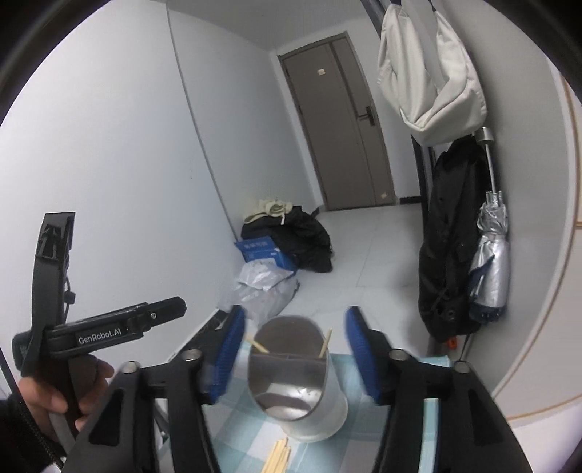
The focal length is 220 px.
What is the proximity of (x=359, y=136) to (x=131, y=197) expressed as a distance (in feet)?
6.912

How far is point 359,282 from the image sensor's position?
1263 millimetres

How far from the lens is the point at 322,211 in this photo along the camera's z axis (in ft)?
8.748

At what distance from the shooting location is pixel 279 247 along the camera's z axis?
135.7 cm

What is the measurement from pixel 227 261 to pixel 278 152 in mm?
1169

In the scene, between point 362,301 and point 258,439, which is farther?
point 362,301

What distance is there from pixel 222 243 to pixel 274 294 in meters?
0.461

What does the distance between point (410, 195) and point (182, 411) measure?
8.260ft

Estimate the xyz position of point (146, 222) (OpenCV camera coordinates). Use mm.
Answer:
(-731, -141, 905)

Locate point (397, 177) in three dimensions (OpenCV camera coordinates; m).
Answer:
(1.054, -0.779, 2.103)

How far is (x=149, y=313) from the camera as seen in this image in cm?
17.1

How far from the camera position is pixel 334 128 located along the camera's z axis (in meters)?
2.116

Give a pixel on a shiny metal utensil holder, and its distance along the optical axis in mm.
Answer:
(295, 389), 254 mm

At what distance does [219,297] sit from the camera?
129.8 cm

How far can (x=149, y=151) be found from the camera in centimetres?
88.4

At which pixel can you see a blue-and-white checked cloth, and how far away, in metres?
[232,429], 0.284 metres

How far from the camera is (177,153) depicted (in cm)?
104.0

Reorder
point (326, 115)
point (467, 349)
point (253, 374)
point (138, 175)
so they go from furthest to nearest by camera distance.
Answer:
1. point (326, 115)
2. point (138, 175)
3. point (467, 349)
4. point (253, 374)

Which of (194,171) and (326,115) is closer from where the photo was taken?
(194,171)
